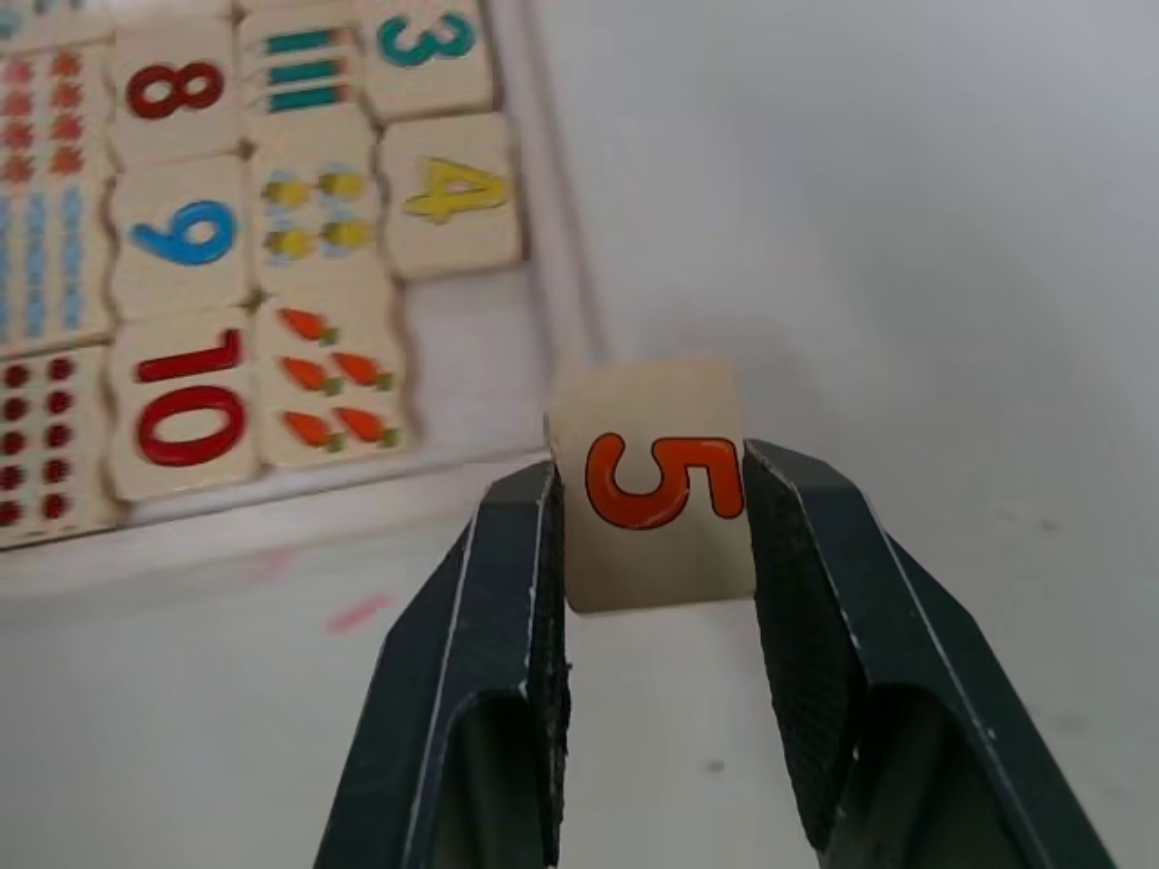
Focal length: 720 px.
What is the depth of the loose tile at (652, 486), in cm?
10.2
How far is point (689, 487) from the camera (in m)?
0.097
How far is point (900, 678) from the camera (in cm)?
5.9
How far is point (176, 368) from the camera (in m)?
0.137
